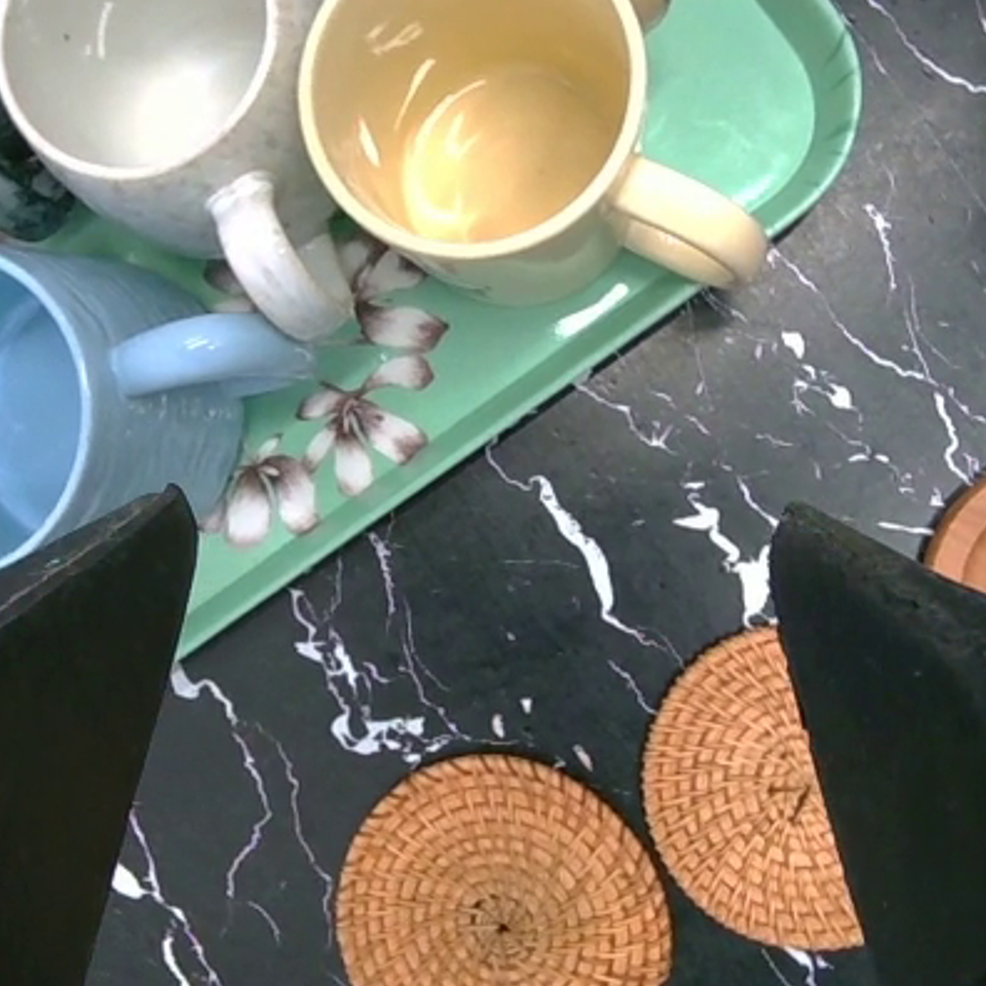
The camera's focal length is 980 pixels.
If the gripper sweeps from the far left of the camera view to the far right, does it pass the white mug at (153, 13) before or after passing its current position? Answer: Before
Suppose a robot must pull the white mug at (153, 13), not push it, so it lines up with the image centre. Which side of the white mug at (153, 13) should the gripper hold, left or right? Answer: Right
